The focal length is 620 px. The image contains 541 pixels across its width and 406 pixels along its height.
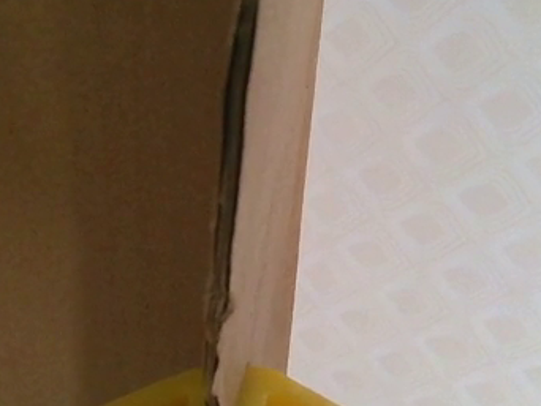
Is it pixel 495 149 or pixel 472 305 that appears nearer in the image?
pixel 495 149

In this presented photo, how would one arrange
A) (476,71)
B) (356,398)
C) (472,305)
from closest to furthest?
(476,71), (472,305), (356,398)

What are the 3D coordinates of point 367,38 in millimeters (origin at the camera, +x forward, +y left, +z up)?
(418, -64, 109)

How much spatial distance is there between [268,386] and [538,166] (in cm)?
37.0

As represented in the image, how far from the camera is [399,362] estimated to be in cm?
51.0

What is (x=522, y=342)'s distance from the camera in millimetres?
462

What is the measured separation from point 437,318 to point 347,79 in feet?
0.635

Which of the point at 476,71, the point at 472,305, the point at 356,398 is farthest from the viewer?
the point at 356,398

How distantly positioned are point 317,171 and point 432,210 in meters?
0.087

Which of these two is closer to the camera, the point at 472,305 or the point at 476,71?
the point at 476,71

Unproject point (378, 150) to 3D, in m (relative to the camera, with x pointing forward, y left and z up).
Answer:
(0.446, -0.076, 0.037)

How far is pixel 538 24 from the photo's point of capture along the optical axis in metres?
0.378

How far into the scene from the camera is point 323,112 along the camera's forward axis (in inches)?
17.75

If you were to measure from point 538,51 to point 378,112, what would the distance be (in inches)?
4.09

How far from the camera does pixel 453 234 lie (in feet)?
1.476

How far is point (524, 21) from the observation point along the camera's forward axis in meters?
0.380

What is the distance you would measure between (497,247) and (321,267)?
0.133 meters

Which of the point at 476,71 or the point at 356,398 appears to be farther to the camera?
the point at 356,398

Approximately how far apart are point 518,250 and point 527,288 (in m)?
0.030

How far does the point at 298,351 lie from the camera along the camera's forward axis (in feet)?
1.799

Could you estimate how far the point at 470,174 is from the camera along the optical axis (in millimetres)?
428

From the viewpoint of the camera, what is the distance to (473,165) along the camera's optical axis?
0.425 m

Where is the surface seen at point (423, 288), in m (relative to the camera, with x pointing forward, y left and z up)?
(0.475, -0.114, -0.064)
